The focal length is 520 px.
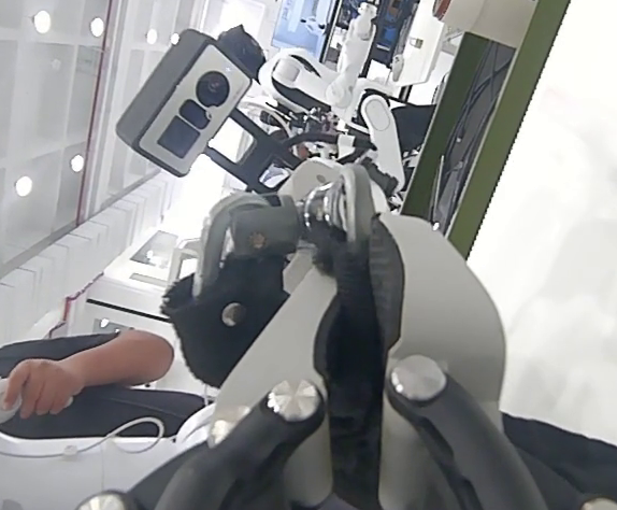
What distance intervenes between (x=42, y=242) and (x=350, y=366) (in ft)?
23.769

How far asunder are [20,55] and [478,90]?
5756 mm

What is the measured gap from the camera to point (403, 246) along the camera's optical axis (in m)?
0.114

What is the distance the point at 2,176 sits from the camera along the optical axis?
5.659 meters

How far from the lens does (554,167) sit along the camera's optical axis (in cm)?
47.7

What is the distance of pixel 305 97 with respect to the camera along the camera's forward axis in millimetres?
2399

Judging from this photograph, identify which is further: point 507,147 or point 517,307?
point 507,147

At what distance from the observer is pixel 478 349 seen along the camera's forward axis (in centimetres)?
9.8

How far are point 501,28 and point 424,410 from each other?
81.1 centimetres

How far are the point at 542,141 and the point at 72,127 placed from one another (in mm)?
6890

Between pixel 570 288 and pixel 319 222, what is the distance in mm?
333

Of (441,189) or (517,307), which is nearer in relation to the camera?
(517,307)

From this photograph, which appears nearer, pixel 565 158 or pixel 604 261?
pixel 604 261

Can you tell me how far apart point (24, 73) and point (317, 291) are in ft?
21.135

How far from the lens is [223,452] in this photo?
0.077m

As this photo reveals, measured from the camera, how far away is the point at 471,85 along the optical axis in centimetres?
100.1

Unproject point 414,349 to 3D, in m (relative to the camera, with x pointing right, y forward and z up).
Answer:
(0.020, 0.098, -0.018)

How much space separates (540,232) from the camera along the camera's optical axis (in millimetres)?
469

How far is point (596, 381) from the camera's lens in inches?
13.27

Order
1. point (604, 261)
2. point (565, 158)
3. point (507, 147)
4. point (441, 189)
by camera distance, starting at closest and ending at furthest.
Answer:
point (604, 261)
point (565, 158)
point (507, 147)
point (441, 189)

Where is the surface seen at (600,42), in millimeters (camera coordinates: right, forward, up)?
(260, 436, 190)

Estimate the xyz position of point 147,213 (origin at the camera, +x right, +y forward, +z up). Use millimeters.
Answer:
(-2161, 7199, 552)

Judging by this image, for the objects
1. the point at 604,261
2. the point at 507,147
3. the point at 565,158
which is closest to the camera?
the point at 604,261
